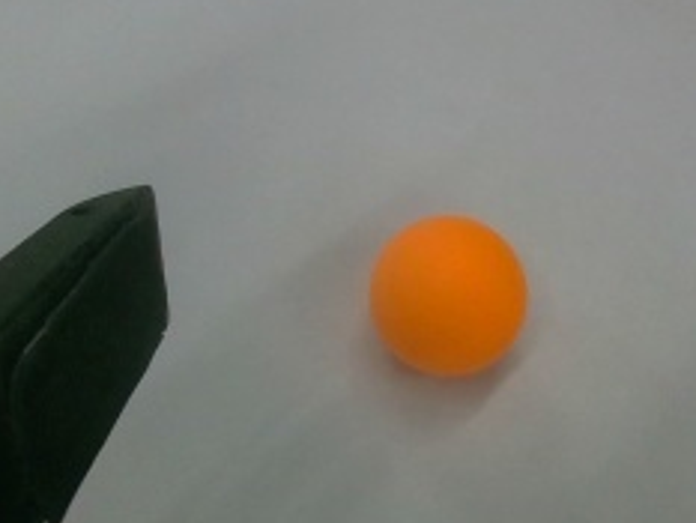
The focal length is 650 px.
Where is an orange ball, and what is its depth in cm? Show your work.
Position in the image: (449, 285)
Edge pixels: (449, 216), (449, 375)
Apparent size = 375 - 216 = 159 px
Actual size: about 3.8 cm
Depth = focal length * actual size / apparent size = 650 * 3.8 / 159 = 15.5 cm
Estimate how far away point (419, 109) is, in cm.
22.7
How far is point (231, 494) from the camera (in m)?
0.152
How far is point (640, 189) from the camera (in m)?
0.221
